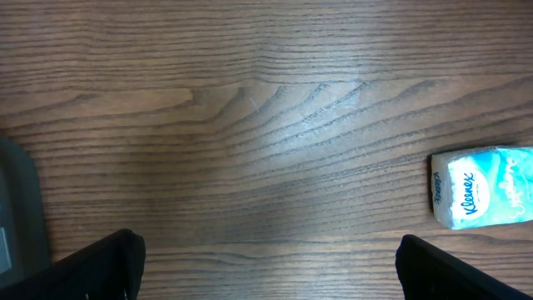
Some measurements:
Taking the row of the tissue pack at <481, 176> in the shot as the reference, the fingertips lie below it.
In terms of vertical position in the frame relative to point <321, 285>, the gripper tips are further up.
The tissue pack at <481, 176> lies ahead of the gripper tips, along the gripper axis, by 8.8 cm.
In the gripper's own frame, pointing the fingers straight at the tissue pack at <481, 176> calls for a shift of 14.9 cm right and 2.5 cm down.
